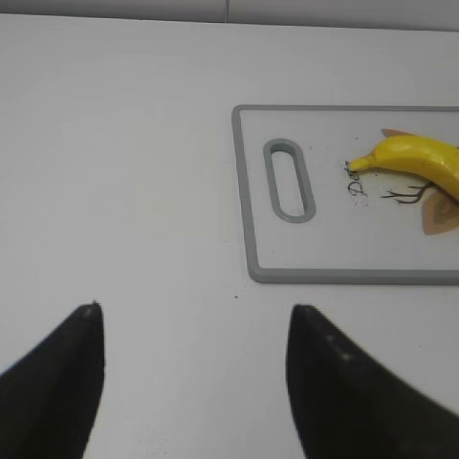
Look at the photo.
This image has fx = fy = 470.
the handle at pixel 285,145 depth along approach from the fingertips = 38.2 centimeters
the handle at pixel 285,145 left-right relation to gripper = right
